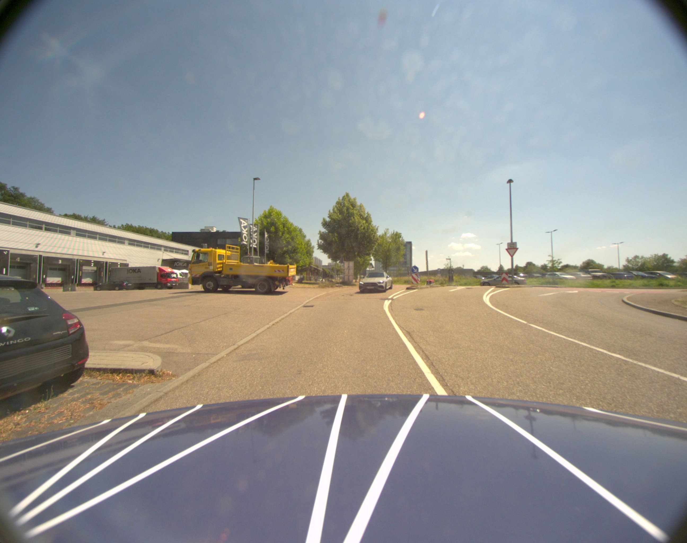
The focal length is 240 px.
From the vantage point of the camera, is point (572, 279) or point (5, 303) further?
point (572, 279)

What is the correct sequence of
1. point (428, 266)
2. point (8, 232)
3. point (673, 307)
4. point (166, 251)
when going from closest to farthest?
point (673, 307) < point (428, 266) < point (8, 232) < point (166, 251)

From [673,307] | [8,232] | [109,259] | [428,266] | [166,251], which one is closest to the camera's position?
[673,307]

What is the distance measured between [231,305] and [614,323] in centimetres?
1368

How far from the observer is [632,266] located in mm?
78277

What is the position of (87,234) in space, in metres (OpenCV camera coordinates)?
(-36.75, -5.61, 34.41)

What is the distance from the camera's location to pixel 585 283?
30119 mm

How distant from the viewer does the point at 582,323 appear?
6877 mm

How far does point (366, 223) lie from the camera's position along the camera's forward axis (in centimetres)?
2659

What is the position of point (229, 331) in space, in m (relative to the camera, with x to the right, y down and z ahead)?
(-3.22, 1.61, 6.75)

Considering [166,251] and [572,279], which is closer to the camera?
[572,279]

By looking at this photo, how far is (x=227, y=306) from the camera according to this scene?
11.0m

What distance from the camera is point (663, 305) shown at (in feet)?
29.4

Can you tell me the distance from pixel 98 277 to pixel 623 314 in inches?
2121

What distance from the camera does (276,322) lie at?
808cm

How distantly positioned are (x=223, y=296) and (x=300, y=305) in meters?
5.40

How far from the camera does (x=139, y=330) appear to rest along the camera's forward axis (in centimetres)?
658

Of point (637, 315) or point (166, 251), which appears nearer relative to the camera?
point (637, 315)

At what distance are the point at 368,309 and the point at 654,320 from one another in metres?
8.78

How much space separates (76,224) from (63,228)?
176 centimetres

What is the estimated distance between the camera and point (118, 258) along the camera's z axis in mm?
38833

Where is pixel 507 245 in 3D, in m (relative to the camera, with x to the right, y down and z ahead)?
(13.82, -2.44, 20.48)

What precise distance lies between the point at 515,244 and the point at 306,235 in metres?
35.1
